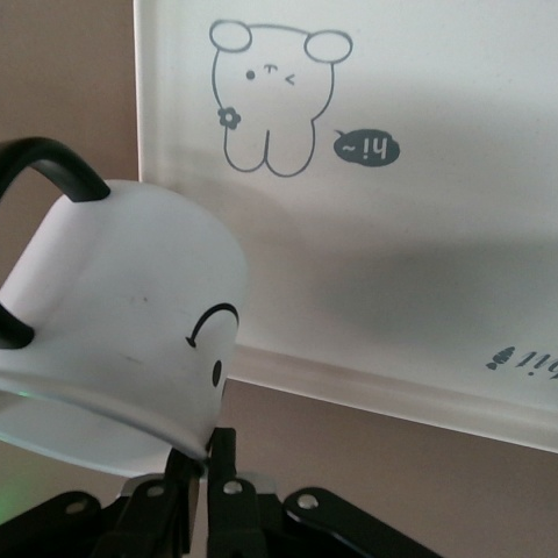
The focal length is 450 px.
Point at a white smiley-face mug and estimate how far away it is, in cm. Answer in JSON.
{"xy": [90, 366], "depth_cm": 12.5}
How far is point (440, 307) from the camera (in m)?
0.225
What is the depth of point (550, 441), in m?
0.244
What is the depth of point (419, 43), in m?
0.174
